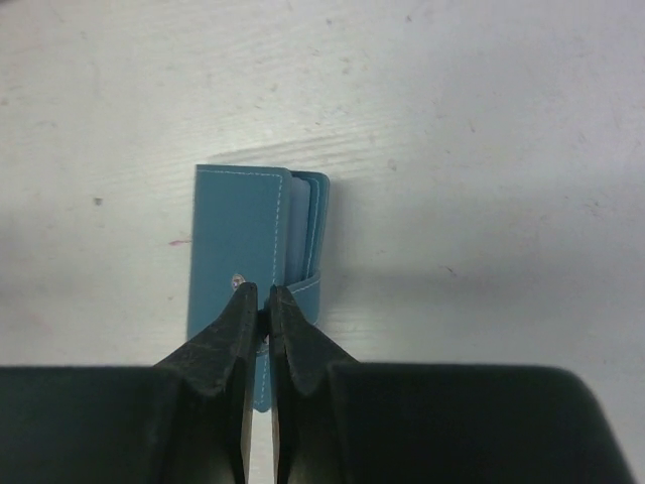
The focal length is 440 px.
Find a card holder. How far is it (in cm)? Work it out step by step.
Location: (246, 201)
Edges: (192, 250), (320, 256)
Size in the image = sqrt((320 - 192)^2 + (256 - 250)^2) = 128 px
True size ≈ 5.6 cm
Distance from the camera = focal length * true size / size in the image = 440 * 5.6 / 128 = 19.2 cm
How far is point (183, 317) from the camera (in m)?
0.248
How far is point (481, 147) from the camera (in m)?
0.202
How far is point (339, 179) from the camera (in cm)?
21.9
